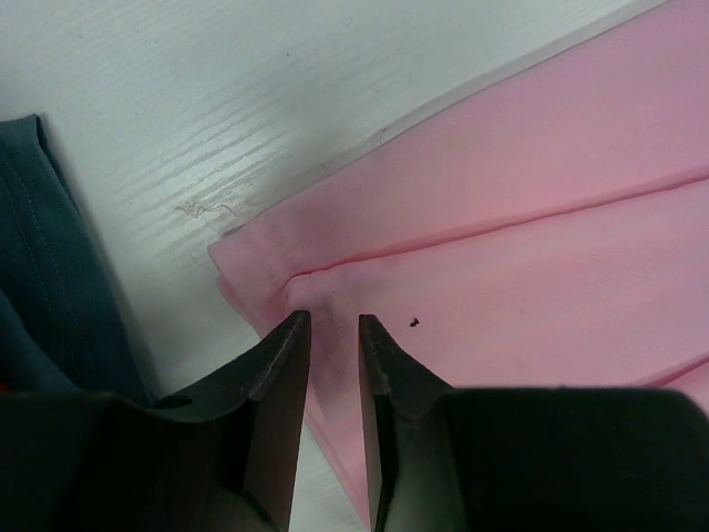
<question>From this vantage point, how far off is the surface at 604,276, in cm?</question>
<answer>Depth: 18.0 centimetres.</answer>
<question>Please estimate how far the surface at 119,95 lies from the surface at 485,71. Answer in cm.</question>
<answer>About 12.6 centimetres.</answer>
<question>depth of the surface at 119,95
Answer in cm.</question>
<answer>Its depth is about 14.4 centimetres.</answer>
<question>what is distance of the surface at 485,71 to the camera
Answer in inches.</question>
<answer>About 6.0 inches.</answer>
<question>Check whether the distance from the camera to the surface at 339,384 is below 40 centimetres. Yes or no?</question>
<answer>Yes.</answer>
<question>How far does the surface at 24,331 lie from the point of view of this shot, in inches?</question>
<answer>I'd say 5.3 inches.</answer>
